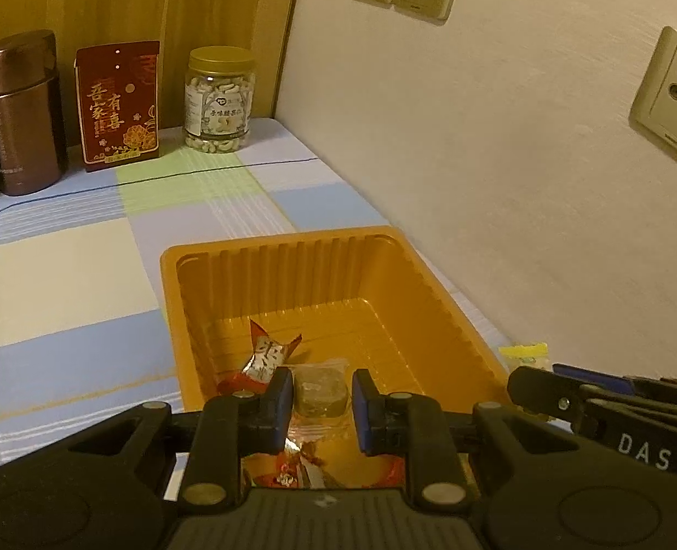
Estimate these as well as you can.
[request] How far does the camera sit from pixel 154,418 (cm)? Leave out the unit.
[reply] 8.4
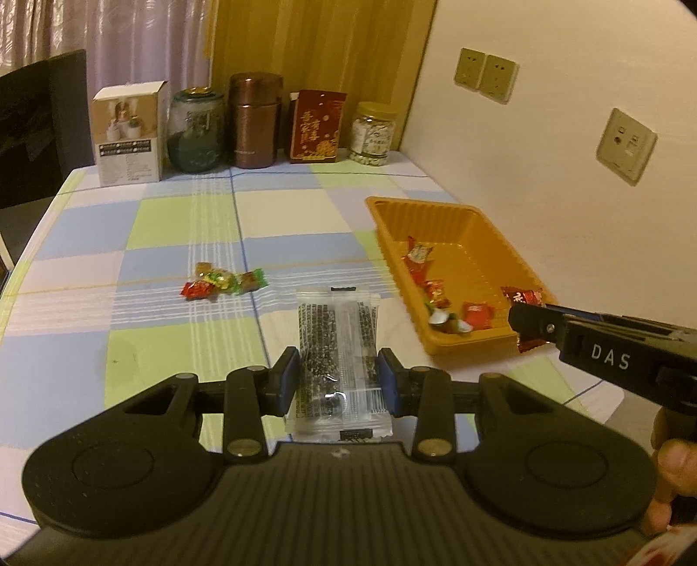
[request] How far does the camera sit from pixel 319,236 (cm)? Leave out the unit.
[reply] 49.0
